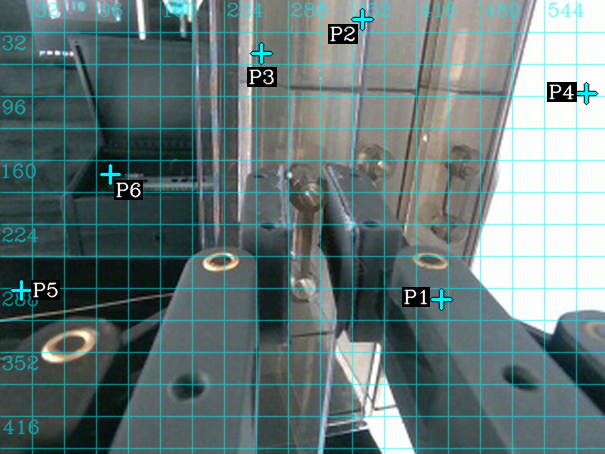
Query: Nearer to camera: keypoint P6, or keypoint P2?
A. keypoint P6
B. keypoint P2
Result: B
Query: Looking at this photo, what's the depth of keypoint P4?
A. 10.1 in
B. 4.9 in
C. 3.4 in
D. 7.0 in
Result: B
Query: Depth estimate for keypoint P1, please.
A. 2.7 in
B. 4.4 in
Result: A
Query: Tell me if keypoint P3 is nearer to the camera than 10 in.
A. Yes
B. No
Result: A
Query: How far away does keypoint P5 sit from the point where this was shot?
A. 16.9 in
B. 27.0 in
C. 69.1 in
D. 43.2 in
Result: D
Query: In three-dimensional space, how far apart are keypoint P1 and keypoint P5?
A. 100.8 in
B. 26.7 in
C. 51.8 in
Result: C
